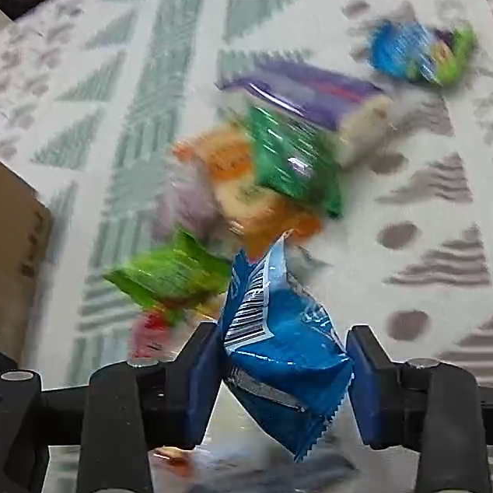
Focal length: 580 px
How much distance lies between the blue packet at (409, 51) and the purple-topped pack at (348, 107), point to point? Report lengths in mm.
54mm
In the real world, how long is the blue packet at (409, 51)? Report lengths in mm.
56mm
